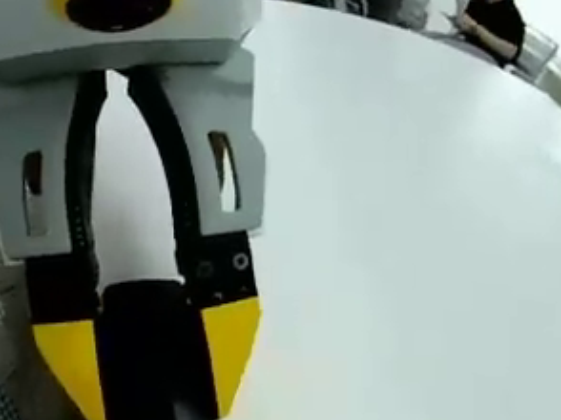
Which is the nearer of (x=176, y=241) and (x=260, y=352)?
(x=176, y=241)

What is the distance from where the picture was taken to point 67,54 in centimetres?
9.1

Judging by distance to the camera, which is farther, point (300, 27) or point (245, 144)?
point (300, 27)

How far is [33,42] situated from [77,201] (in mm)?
55

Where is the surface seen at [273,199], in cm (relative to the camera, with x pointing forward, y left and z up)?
(25.1, 0.4, 0.6)

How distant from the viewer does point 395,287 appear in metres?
0.222

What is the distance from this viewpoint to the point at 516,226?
322 millimetres

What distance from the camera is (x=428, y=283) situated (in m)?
0.232

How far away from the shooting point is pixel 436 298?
225 millimetres

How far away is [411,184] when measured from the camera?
1.017 ft

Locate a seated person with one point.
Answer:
(491, 4)

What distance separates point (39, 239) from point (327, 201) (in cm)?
18.7

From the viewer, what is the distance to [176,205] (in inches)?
5.26

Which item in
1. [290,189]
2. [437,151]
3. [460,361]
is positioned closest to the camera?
[460,361]

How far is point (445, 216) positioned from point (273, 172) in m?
0.133

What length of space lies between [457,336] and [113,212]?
20.7 centimetres

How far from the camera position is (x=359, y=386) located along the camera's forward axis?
170 millimetres

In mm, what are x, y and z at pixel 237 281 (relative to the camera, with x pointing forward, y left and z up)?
(130, 14, -23)
